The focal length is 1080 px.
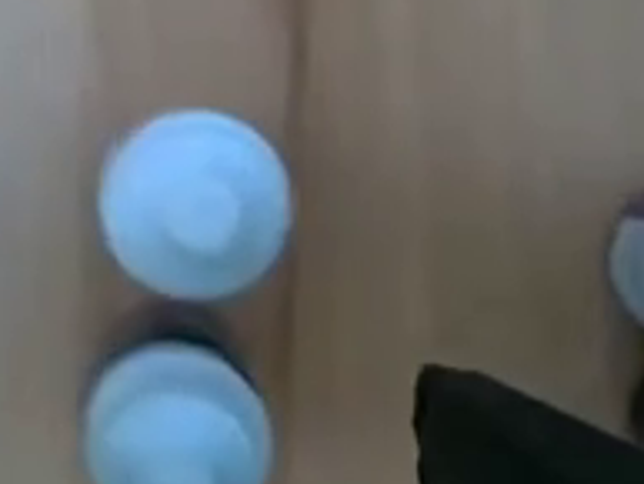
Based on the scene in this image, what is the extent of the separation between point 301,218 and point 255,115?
0.045 feet

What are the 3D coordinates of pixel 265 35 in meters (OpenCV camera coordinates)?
(-0.007, -0.025, 0.131)

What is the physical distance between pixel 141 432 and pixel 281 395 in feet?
0.146

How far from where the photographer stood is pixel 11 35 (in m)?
0.126

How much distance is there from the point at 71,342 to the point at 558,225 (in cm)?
6.0

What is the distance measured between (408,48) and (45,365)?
58 millimetres

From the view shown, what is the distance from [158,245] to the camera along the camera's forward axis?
0.091 m

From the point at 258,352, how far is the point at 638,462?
0.175 ft

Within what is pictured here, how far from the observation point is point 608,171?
13.9 centimetres

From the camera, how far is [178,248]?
90 millimetres

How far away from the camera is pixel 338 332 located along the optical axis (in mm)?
136

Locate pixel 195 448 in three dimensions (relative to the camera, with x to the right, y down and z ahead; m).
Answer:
(-0.011, 0.017, 0.091)

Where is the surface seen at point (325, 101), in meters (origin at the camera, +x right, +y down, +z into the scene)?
(0.000, -0.017, 0.133)

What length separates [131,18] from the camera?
0.128 metres

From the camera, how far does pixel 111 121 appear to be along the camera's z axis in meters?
0.129

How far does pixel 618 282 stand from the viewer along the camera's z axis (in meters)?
0.139

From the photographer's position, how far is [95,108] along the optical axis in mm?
129
